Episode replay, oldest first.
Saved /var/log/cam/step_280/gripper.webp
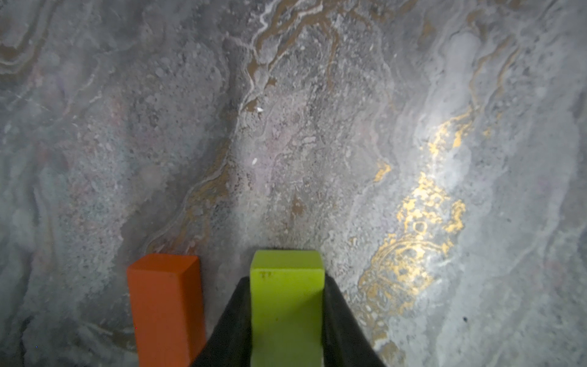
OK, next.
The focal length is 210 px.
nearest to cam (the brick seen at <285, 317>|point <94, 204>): The brick seen at <285, 317>
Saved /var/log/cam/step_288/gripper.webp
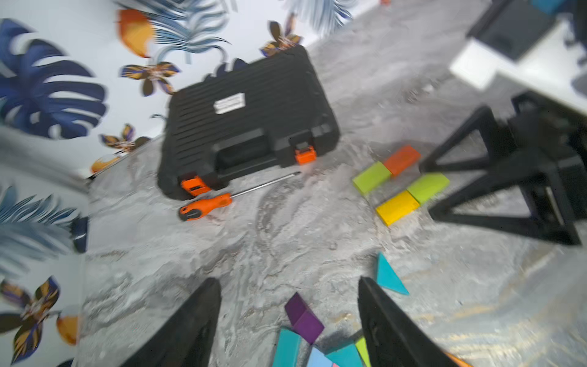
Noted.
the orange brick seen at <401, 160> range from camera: 37.0 cm
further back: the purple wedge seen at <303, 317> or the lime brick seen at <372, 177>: The lime brick
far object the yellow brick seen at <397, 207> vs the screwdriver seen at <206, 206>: The screwdriver
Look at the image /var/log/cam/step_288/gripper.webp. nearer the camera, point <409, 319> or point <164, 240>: Point <409, 319>
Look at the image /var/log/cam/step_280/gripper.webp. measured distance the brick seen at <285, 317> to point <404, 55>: 10.3 cm
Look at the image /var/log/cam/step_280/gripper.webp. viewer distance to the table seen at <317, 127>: 8.4 cm
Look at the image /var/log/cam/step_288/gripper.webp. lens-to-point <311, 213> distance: 37.7 cm
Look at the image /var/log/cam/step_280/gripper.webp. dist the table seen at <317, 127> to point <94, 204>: 11.7 cm
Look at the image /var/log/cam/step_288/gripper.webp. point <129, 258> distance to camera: 42.5 cm
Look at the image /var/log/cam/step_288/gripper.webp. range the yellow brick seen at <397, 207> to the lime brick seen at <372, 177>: 6.3 cm
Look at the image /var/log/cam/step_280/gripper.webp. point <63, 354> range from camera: 12.3 cm
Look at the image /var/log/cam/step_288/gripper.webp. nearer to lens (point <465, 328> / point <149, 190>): Point <465, 328>
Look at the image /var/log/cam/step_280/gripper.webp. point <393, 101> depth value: 7.9 cm
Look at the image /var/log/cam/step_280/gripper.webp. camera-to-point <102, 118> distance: 9.6 cm
